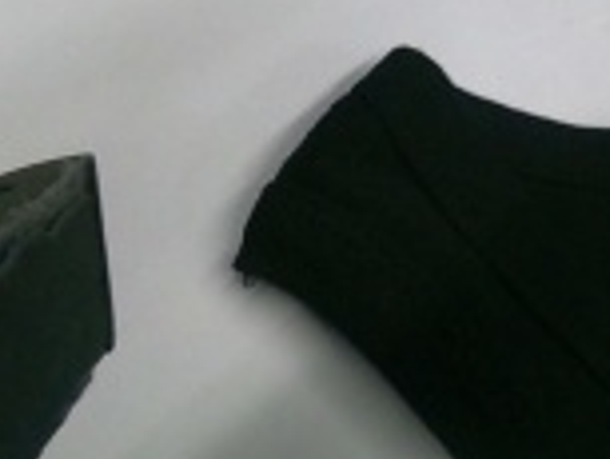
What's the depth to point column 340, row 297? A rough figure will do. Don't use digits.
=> One hundred forty-six millimetres.
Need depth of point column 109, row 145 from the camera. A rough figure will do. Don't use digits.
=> One hundred fifty-eight millimetres.
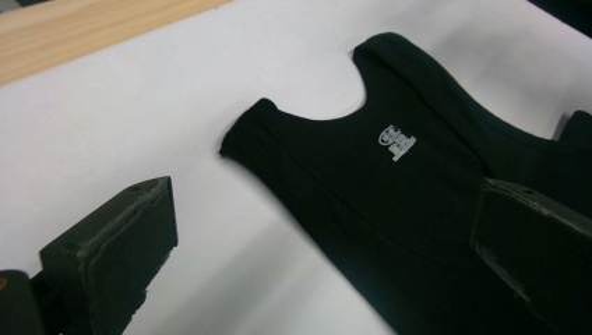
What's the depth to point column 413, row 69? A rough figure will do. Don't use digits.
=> Two hundred seventy-six millimetres.
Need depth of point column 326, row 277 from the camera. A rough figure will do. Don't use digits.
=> One hundred seventy millimetres.
